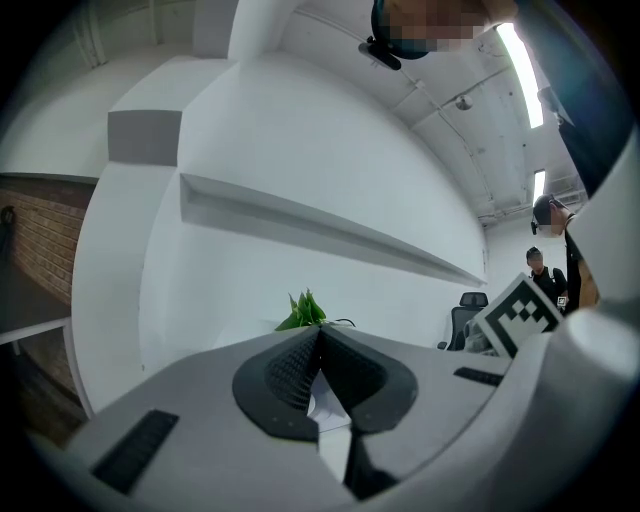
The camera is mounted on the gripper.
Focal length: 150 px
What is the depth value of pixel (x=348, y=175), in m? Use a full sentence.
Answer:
Pixel (x=348, y=175) sits 0.809 metres from the camera.
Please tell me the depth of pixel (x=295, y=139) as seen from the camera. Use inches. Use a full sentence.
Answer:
Pixel (x=295, y=139) lies at roughly 27.1 inches from the camera.
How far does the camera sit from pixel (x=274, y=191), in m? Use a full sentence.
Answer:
From the lens, pixel (x=274, y=191) is about 0.601 metres away.
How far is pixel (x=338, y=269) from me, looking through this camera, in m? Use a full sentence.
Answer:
Looking through the camera, pixel (x=338, y=269) is about 0.898 metres away.
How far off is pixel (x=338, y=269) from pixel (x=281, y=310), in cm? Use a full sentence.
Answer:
The distance of pixel (x=281, y=310) from pixel (x=338, y=269) is about 40.1 centimetres.
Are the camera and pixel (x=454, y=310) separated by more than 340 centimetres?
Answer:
No.
